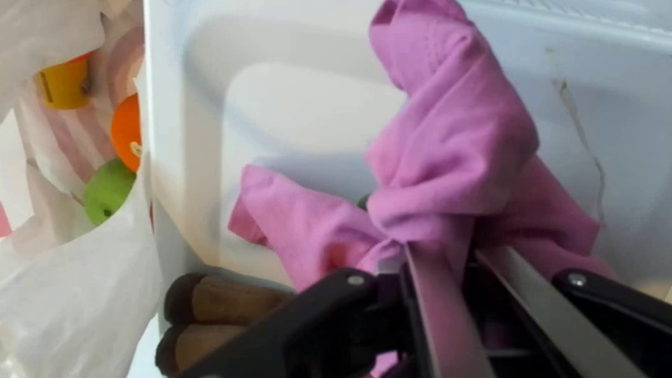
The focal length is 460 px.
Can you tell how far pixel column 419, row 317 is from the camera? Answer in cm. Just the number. 9.6
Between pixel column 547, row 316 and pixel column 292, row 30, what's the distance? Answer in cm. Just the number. 16.1
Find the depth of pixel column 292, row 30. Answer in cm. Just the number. 20.7
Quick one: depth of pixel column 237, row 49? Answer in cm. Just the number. 22.3
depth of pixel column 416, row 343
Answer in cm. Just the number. 8.8
